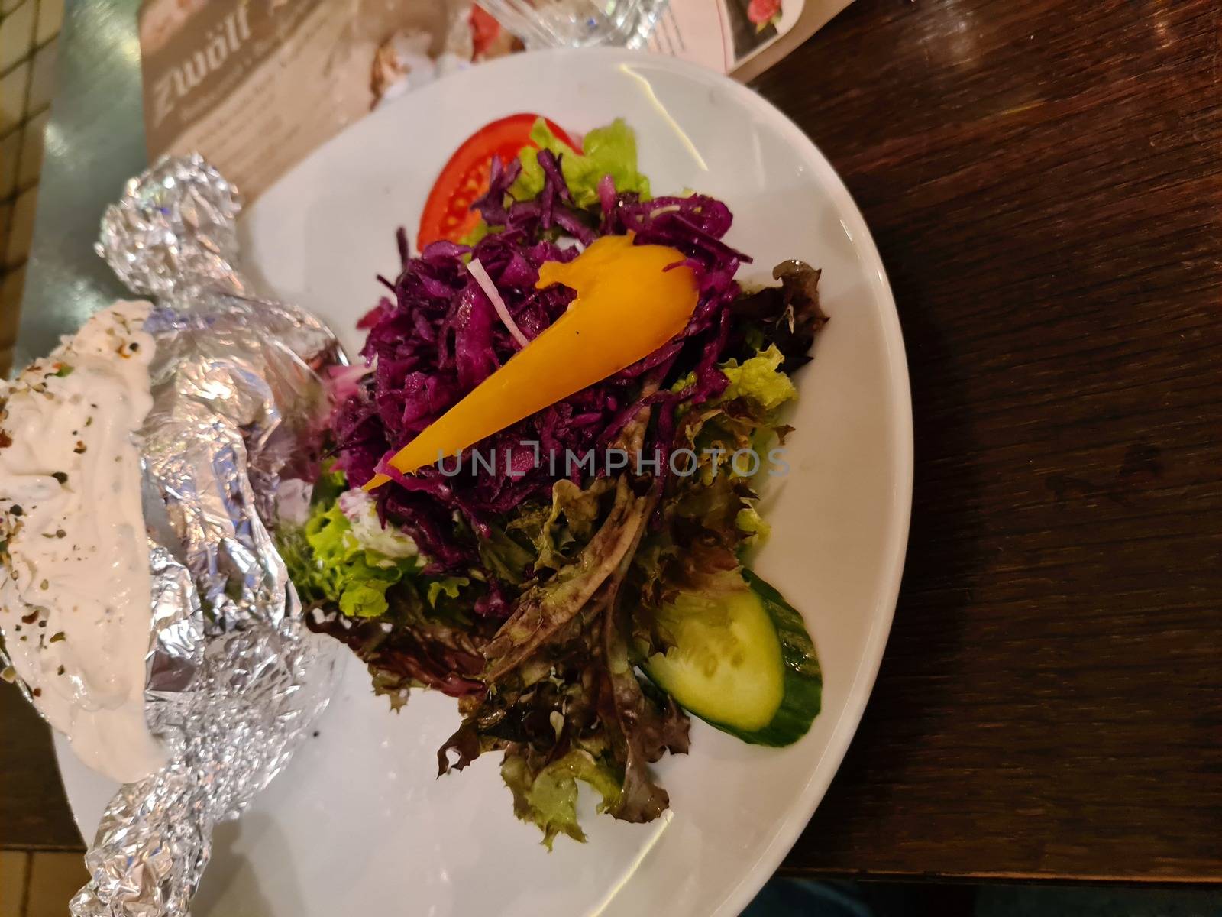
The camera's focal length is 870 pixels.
Not the length, the width: how wide is the cucumber slice @ (741, 660)? A rough figure will do. Tell me briefly.
=> About 4 cm across.
Distance of the shredded red cabbage from the lens? A rough figure will do. Tell me briefly.
=> 21 cm from the camera.
Give your best guess for how wide the mixed salad is. A rough figure will do. Tell me briefly.
=> Approximately 11 cm.
Give me the width of the shredded red cabbage, please. A rough figure will do. Tell me briefly.
=> Around 9 cm across.
how long the mixed salad in real life
A rough figure will do. Tell me briefly.
=> About 16 cm.
